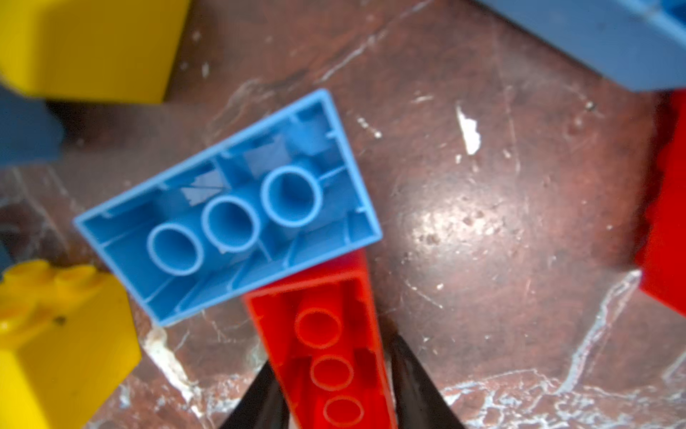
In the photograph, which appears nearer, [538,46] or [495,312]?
[538,46]

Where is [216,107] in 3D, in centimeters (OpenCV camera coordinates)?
(-3.6, -2.8, 6.9)

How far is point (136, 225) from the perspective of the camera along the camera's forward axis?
64 millimetres

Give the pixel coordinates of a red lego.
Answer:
[318, 297]

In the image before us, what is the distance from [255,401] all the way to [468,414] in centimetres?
10.0

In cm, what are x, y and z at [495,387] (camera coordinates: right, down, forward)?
(6.6, 7.0, 10.3)

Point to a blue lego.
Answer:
(229, 208)

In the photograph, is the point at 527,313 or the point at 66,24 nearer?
the point at 66,24

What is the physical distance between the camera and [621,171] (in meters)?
0.073

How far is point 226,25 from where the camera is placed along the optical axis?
2.46 inches

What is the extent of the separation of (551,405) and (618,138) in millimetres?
107

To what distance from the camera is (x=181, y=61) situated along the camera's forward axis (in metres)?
0.065

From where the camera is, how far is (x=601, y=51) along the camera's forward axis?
0.174 ft

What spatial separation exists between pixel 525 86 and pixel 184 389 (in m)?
0.165

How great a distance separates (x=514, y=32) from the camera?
0.203ft

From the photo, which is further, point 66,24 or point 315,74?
point 315,74

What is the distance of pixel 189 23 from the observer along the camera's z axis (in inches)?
2.47

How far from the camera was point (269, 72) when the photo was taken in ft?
0.216
